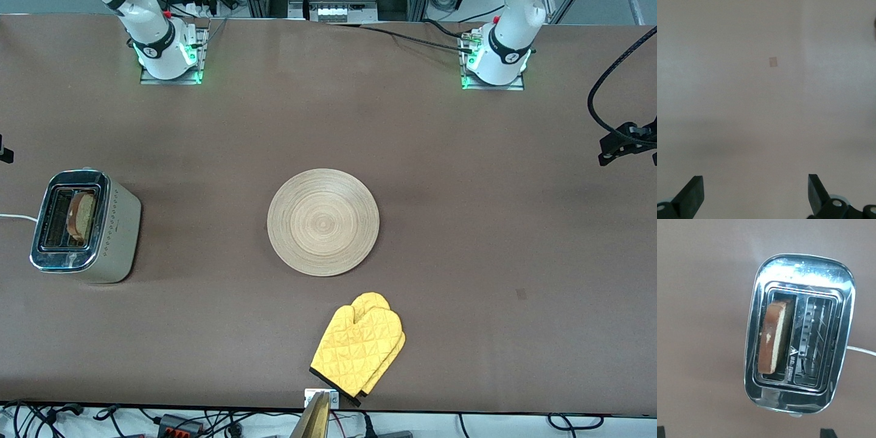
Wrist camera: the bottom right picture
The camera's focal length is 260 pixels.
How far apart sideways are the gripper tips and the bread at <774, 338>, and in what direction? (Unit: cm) 2.9 cm to the right
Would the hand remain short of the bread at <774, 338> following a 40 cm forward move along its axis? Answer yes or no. no
